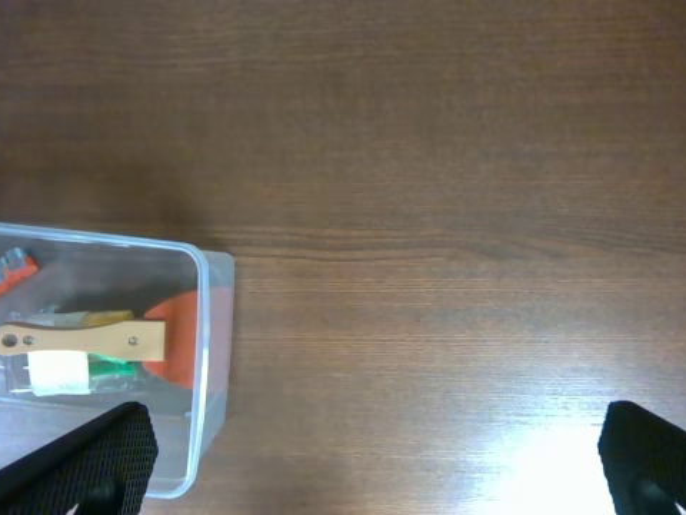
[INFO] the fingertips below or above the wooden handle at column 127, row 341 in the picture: Below
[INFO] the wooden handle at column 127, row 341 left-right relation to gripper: Left
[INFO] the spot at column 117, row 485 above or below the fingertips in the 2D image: Below
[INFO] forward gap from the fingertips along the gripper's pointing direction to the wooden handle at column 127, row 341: 249 millimeters
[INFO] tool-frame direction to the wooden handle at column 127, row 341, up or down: Down
